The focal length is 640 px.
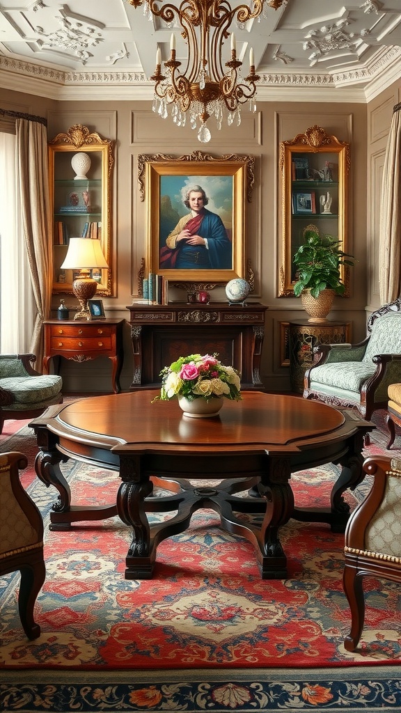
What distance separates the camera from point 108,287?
261 inches

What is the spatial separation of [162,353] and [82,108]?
265cm

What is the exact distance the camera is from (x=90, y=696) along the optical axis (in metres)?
1.72

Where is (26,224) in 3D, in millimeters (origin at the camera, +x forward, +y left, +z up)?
(6277, 1705, 1295)

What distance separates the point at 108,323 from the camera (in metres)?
6.18

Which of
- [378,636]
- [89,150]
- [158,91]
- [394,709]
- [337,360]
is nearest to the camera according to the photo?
[394,709]

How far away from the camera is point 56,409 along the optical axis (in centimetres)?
319

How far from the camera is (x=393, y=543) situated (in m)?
1.90

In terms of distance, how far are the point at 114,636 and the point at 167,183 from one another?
5.32 m

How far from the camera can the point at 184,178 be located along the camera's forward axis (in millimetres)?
6625

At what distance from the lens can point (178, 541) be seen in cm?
290

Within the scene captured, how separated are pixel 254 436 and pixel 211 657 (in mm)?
911

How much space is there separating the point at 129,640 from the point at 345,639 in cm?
67

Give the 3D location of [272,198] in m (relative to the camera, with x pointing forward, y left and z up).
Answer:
(6.68, -0.75, 1.65)

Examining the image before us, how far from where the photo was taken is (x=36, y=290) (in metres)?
6.36

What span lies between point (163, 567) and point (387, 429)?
3.14m

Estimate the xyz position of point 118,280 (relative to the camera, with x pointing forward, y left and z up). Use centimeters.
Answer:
(668, 86, 79)

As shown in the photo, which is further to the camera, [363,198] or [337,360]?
[363,198]

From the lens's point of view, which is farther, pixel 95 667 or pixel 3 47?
pixel 3 47

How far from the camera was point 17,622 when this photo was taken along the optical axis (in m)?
2.15

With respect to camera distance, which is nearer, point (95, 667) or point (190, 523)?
point (95, 667)

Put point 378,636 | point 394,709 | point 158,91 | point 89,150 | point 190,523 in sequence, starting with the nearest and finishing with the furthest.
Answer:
1. point 394,709
2. point 378,636
3. point 190,523
4. point 158,91
5. point 89,150

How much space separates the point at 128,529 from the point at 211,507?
0.41 m
